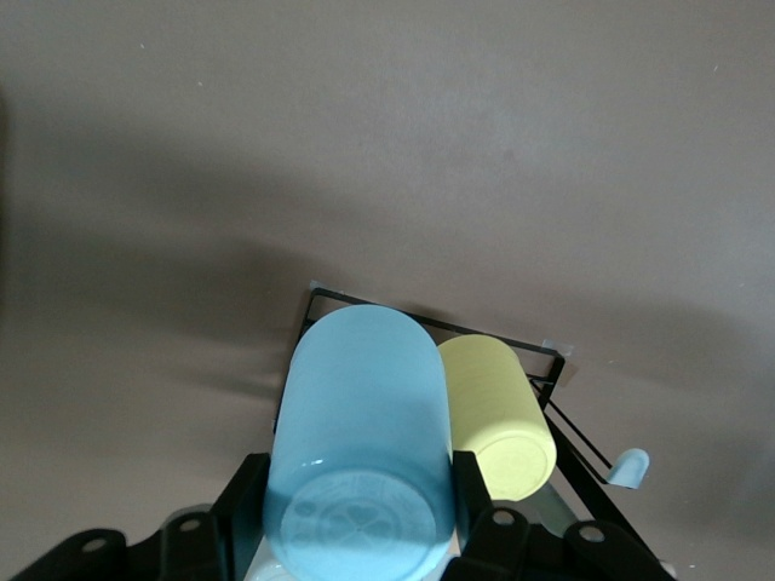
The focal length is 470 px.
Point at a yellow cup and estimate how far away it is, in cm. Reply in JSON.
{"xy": [497, 416], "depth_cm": 25.7}
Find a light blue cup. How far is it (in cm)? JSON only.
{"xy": [359, 505], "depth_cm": 12.9}
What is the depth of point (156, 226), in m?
0.339
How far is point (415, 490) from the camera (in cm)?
12.9
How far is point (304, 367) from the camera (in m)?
0.179
